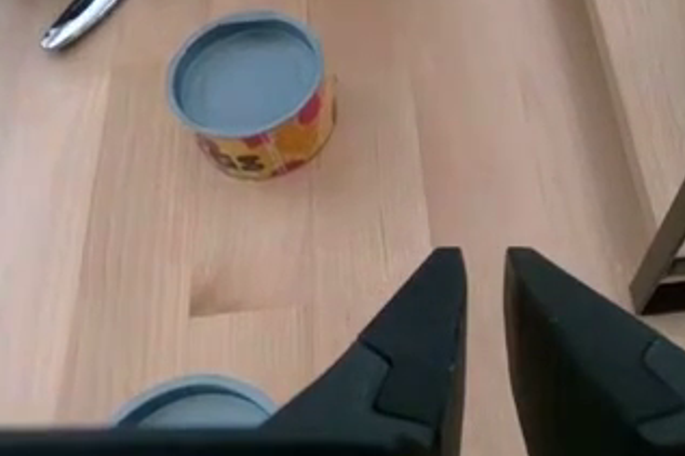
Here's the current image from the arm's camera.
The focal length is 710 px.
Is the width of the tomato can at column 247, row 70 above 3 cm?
yes
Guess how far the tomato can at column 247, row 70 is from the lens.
about 292 mm
